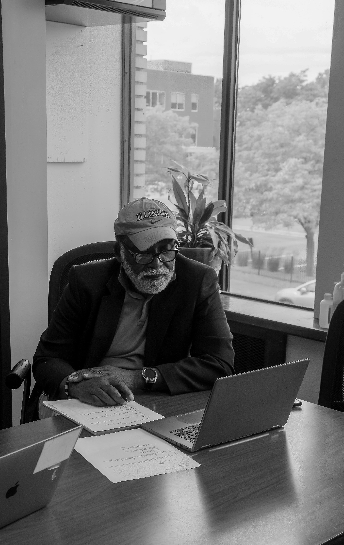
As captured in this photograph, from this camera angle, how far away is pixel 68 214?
300cm

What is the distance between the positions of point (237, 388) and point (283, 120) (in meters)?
2.09

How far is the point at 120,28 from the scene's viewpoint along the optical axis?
3115 mm

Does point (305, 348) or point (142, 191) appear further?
point (142, 191)

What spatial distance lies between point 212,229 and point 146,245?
3.44ft

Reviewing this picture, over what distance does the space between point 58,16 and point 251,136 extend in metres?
1.21

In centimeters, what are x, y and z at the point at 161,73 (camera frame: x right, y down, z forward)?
(-7, -123, 333)

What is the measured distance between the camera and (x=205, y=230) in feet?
9.66

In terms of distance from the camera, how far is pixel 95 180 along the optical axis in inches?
124

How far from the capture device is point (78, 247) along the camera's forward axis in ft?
7.69

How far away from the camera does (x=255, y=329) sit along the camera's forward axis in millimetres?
2684

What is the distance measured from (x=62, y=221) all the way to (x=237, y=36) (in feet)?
4.79

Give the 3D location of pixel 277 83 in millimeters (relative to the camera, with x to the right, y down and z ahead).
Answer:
(574, -1030, 2936)

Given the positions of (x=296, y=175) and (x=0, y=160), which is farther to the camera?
(x=296, y=175)

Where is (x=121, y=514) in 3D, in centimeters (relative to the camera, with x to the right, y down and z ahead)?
(-9, 45, 100)

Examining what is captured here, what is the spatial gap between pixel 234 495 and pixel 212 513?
8 cm

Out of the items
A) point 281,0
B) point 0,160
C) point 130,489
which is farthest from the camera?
point 281,0

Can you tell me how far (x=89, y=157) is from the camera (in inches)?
122

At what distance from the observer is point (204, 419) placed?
1.23 meters

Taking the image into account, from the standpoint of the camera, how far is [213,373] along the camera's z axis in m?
1.78

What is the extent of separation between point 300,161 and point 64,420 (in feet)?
6.60

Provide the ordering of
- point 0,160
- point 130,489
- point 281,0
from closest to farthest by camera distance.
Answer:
1. point 130,489
2. point 0,160
3. point 281,0
